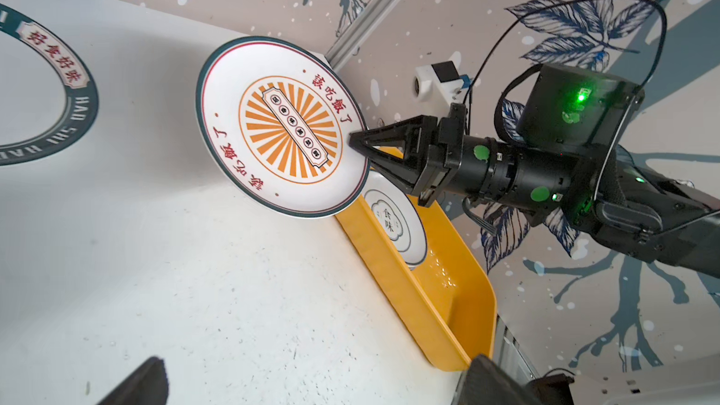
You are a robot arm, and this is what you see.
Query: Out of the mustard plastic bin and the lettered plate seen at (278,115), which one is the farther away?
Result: the mustard plastic bin
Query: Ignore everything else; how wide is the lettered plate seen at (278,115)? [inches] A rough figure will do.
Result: 7 inches
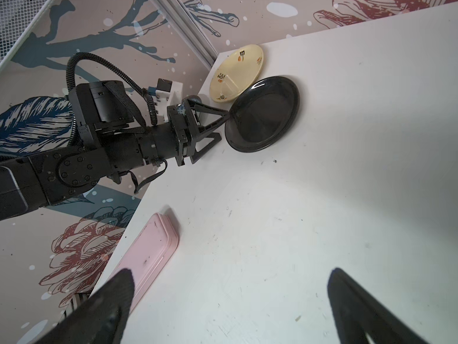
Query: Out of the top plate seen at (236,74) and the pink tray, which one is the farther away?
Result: the top plate
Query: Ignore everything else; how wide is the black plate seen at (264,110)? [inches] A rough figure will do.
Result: 6 inches
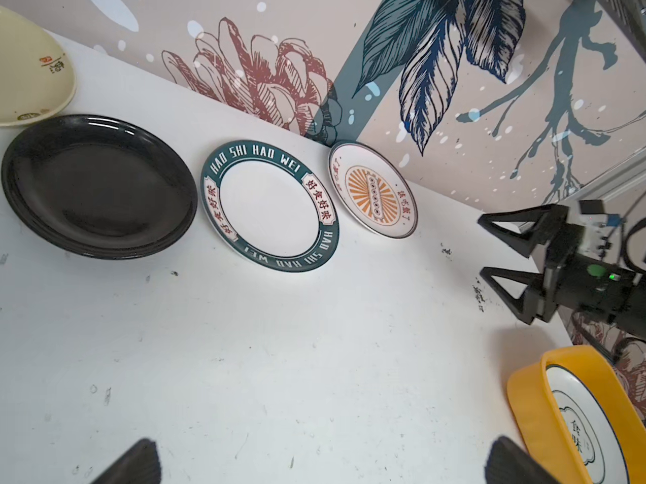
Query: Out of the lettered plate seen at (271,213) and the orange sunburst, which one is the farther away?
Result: the orange sunburst
